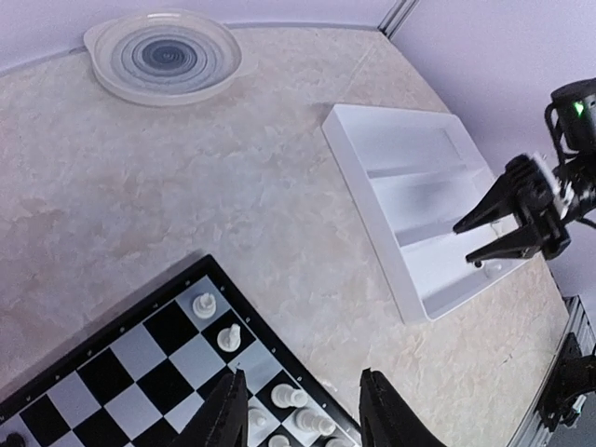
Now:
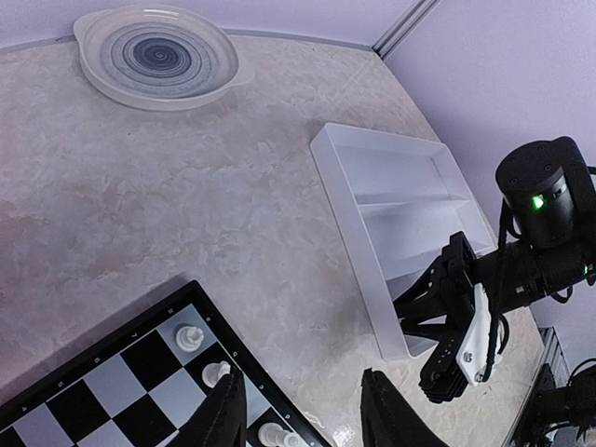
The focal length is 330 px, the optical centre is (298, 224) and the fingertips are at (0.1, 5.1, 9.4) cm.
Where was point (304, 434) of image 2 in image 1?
[317, 396]
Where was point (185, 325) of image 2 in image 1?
[201, 294]
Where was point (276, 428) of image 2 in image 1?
[287, 389]
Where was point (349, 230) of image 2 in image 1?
[362, 202]
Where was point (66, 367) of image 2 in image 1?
[94, 338]
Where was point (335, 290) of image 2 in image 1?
[345, 259]
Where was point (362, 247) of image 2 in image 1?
[376, 217]
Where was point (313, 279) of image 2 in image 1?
[323, 250]
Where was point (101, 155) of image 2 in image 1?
[119, 150]
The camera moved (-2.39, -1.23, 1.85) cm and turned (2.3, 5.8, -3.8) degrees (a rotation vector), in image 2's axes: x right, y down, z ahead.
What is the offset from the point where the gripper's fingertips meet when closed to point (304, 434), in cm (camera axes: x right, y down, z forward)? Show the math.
Match in image 1: (317, 396)
Lens distortion: significant, but it mostly cancels in the depth
Without the rotation = (317, 396) rotated by (-2.3, -5.8, 3.8) degrees = (271, 413)
Shift in x = 271 − 304 = -33 px
Pixels from centre = 271 − 298 = -27 px
Depth = (focal length × move right − pixels from centre × move ahead) ÷ shift = (330 × (-2.39) − (-27) × 1.85) ÷ (-33) = (-788.7 − (-49.95)) ÷ (-33) = -738.75 ÷ (-33) = 22.4 cm
Right of the camera ≈ 0.5 cm
Down from the camera ≈ 16.6 cm
From the fingertips = (right, down, depth) − fingertips = (0.5, 16.6, 22.4) − (0.1, 5.1, 9.4) = (0.4, 11.5, 13.0) cm
Between the fingers? no
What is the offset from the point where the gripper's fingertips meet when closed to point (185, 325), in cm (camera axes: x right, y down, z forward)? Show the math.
Match in image 1: (201, 294)
Lens distortion: too large to triangulate
Depth ≈ 21.5 cm
Right of the camera ≈ -8.0 cm
Down from the camera ≈ 7.1 cm
From the fingertips = (right, down, depth) − fingertips = (-8.0, 7.1, 21.5) − (0.1, 5.1, 9.4) = (-8.1, 2.0, 12.1) cm
Between the fingers? no
